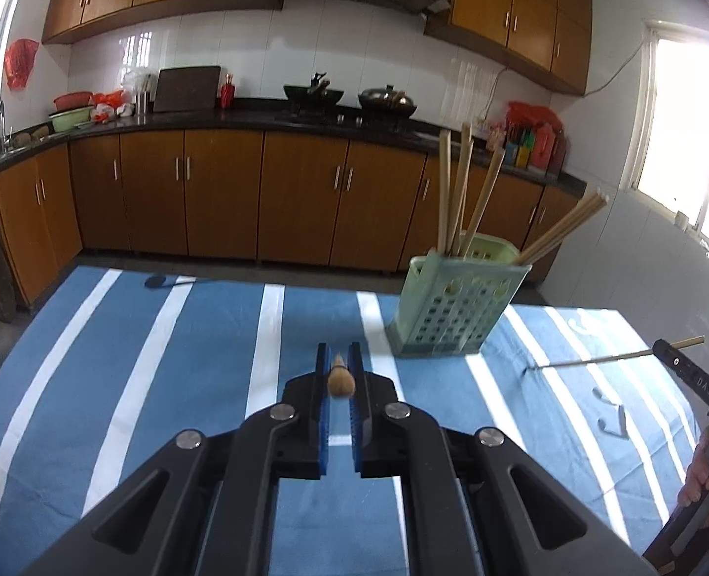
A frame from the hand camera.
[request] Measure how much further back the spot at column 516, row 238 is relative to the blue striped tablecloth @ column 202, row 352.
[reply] The spot at column 516, row 238 is 1.36 metres farther back.
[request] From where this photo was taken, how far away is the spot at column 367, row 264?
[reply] Close to 1.66 metres.
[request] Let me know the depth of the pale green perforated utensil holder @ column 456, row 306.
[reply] Roughly 0.33 metres from the viewpoint.
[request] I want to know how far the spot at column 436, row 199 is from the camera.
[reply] Somewhere near 1.47 metres.
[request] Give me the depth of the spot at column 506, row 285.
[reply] Around 0.32 metres.
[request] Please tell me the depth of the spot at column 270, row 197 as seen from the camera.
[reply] Its depth is about 1.35 metres.
